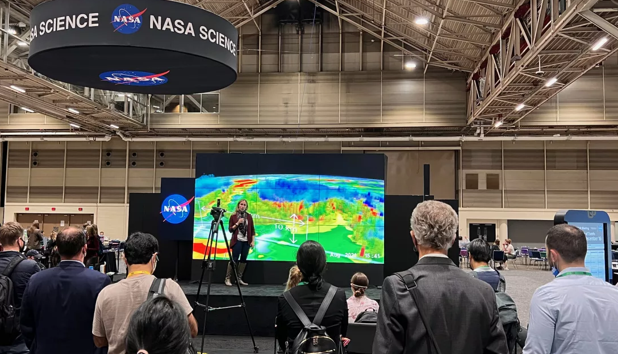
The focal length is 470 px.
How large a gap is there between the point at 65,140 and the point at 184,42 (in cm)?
1827

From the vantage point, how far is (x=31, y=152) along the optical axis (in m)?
21.0

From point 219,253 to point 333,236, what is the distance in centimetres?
211

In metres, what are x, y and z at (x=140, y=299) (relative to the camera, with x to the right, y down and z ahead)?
(-0.88, 0.64, 2.43)

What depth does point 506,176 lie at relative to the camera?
64.1 ft

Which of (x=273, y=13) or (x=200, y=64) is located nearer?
(x=200, y=64)

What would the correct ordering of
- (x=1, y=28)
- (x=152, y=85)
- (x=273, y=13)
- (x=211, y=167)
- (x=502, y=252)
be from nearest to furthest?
1. (x=152, y=85)
2. (x=211, y=167)
3. (x=1, y=28)
4. (x=502, y=252)
5. (x=273, y=13)

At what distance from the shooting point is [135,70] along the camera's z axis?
5.58 m

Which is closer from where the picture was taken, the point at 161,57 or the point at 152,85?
the point at 161,57

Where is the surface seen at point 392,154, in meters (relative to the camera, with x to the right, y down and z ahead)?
(3.40, -0.92, 19.62)

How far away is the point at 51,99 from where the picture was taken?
47.8ft

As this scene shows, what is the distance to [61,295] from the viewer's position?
8.52 ft

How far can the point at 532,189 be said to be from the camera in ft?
63.7

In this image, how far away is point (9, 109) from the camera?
19.0 metres

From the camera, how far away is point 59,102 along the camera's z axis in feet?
49.1

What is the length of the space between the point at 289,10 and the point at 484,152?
31.8ft

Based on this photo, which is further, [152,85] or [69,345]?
[152,85]

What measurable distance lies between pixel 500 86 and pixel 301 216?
7301 millimetres

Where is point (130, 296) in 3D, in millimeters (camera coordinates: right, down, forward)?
(-926, 622, 2417)

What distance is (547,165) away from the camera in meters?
19.5

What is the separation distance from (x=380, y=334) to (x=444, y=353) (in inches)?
8.9

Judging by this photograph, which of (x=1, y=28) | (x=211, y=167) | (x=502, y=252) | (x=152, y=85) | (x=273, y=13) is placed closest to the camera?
(x=152, y=85)

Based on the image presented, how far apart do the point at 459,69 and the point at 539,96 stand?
11.2ft
